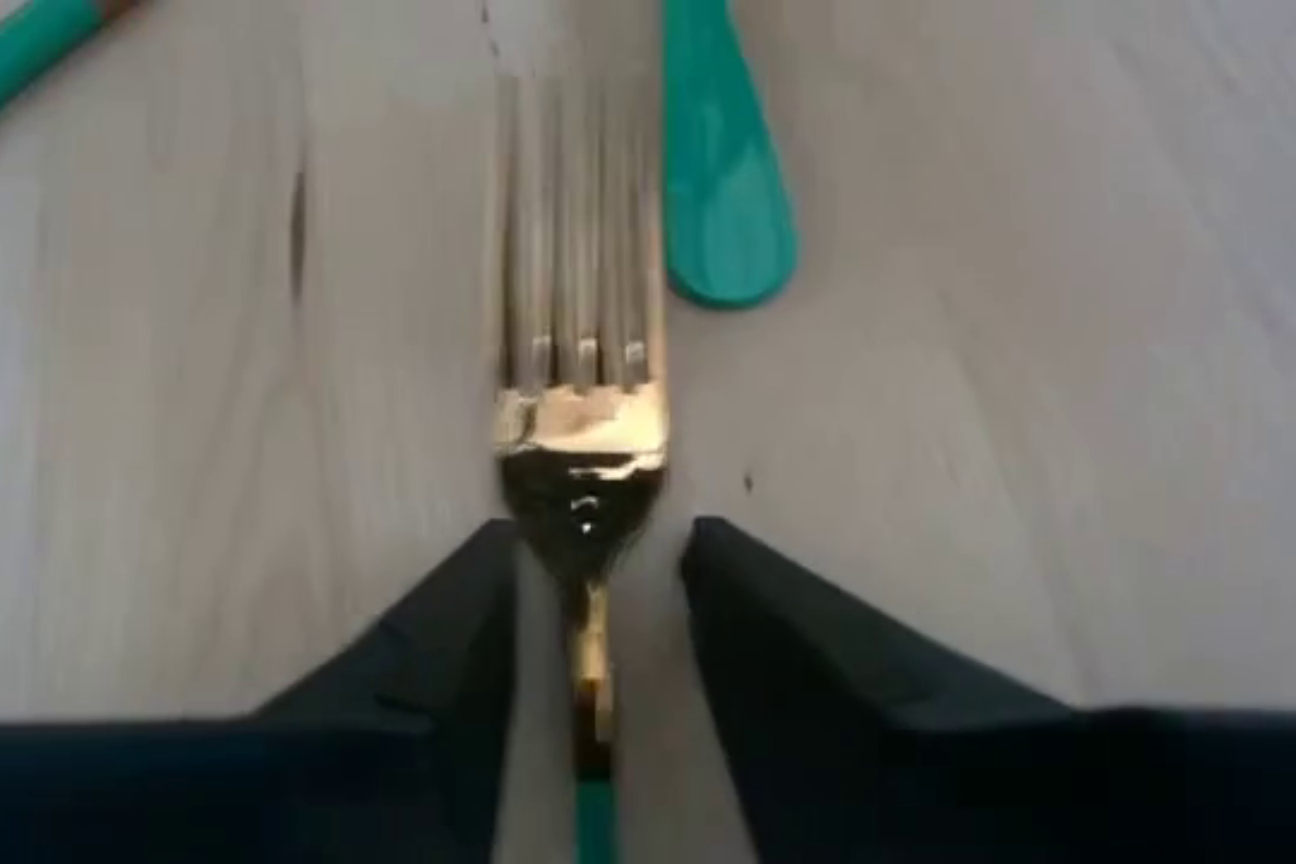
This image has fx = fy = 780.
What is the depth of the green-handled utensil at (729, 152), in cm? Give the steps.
Real size ≈ 1.4 cm
Opposite edges: (664, 154), (772, 152)
Size in pixels = √((772 − 664)² + (154 − 152)²) = 108 px
Distance from the camera = focal length × real size / size in pixels = 780 × 1.4 / 108 = 10.1 cm
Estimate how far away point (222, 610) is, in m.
0.09
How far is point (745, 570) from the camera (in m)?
0.09
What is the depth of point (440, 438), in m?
0.10
